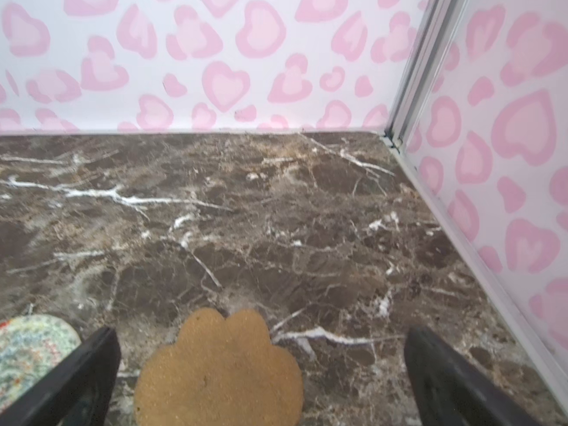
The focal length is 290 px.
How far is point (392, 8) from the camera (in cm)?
41.0
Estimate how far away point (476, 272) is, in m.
0.29
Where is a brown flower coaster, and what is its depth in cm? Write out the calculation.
Pixel: (221, 383)
Opposite edges: (141, 371), (300, 371)
Apparent span = 300 − 141 = 159 px
Actual span ≈ 11.6 cm
Depth = focal length × actual span / apparent span = 290 × 11.6 / 159 = 21.2 cm
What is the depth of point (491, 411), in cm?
5.9
